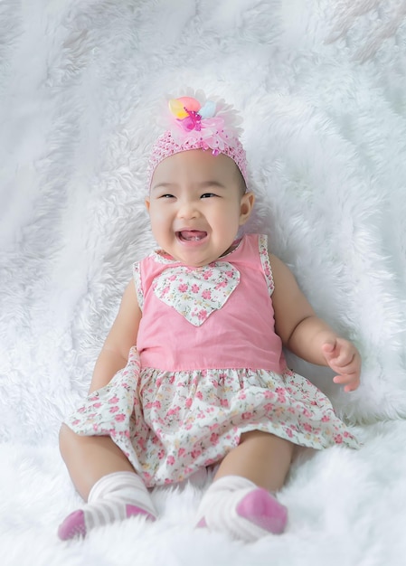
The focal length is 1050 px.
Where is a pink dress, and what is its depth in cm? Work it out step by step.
Pixel: (204, 370)
Edge pixels: (139, 473), (267, 248)
Span in pixels = √((267 - 139)² + (473 - 248)²) = 259 px
Physical span ≈ 33.9 cm
Distance = focal length · physical span / span in pixels = 1050 · 33.9 / 259 = 137.4 cm
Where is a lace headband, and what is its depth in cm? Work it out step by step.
Pixel: (200, 131)
Edge pixels: (156, 139), (240, 128)
Span in pixels = √((240 - 156)² + (139 - 128)²) = 85 px
Physical span ≈ 11.8 cm
Distance = focal length · physical span / span in pixels = 1050 · 11.8 / 85 = 145.8 cm
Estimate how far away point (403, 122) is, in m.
1.457
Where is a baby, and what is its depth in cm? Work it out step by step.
Pixel: (203, 353)
Edge pixels: (196, 523), (221, 104)
Span in pixels = √((221 - 196)² + (523 - 104)²) = 420 px
Physical span ≈ 55.6 cm
Distance = focal length · physical span / span in pixels = 1050 · 55.6 / 420 = 139.0 cm
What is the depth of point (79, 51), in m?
1.586
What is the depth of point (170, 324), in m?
1.418
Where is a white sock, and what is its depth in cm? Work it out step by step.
Pixel: (109, 504)
Edge pixels: (58, 532), (145, 486)
Span in pixels = √((145 - 58)² + (532 - 486)²) = 98 px
Physical span ≈ 10.8 cm
Distance = focal length · physical span / span in pixels = 1050 · 10.8 / 98 = 115.7 cm
